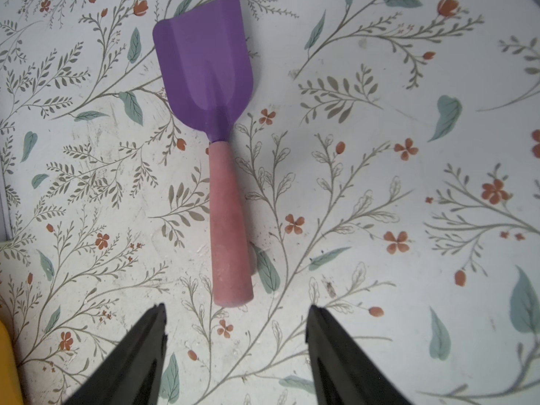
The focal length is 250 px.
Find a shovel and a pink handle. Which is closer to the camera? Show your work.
Shovel: pixel (199, 40), depth ~ 18.9 cm
Pink handle: pixel (229, 240), depth ~ 15.7 cm
Comparison: 15.7 < 18.9
Closer: pink handle
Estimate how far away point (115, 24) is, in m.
0.239
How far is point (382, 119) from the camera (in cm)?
16.2
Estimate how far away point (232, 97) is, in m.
0.187
